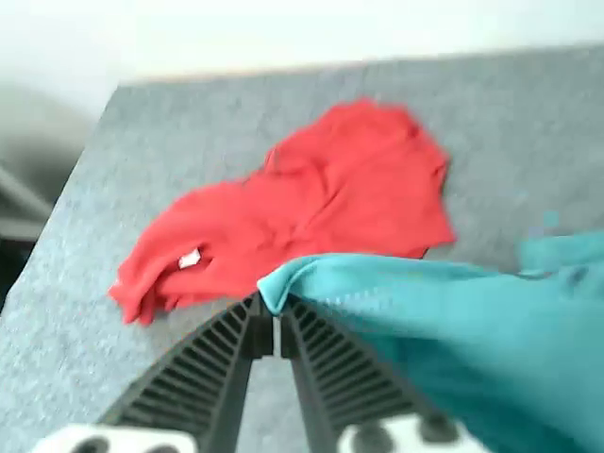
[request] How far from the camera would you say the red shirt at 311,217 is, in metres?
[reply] around 0.364 metres
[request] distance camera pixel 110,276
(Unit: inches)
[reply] around 17.4 inches
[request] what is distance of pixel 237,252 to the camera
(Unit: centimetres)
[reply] around 36.5 centimetres
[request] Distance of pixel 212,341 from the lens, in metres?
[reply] around 0.106 metres
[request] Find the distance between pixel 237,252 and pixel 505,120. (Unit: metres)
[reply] around 0.267 metres
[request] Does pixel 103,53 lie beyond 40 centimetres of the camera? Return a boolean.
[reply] true
